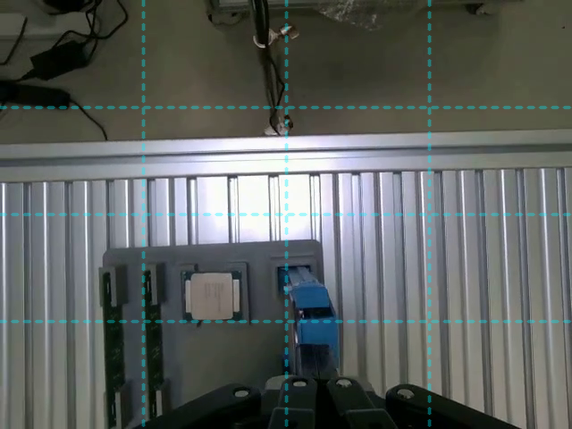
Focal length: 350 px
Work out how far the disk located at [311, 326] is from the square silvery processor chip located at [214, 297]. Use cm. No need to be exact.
16cm
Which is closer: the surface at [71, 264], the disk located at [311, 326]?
The disk located at [311, 326]
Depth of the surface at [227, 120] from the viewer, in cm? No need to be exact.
120cm
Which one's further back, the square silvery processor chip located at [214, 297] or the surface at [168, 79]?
The surface at [168, 79]
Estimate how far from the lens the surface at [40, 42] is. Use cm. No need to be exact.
119cm
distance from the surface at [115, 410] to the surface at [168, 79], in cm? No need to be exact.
113cm
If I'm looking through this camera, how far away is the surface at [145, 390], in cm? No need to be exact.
30cm
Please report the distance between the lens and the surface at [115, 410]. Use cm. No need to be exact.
30cm
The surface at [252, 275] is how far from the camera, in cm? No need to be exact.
33cm
